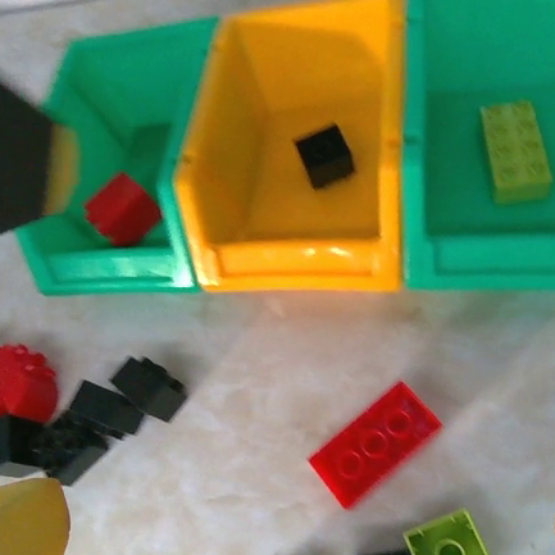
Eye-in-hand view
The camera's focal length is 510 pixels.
### Which of the lime brick at column 515, row 153 and the flat red brick at column 374, row 442 is at the greater distance from the camera? Reply in plain English.
Looks like the lime brick.

### Quick question, how long is the flat red brick at column 374, row 442? Reply in plain English.
About 6.4 cm.

### Any idea how wide the flat red brick at column 374, row 442 is? Reply in plain English.
Maybe 3.2 cm.

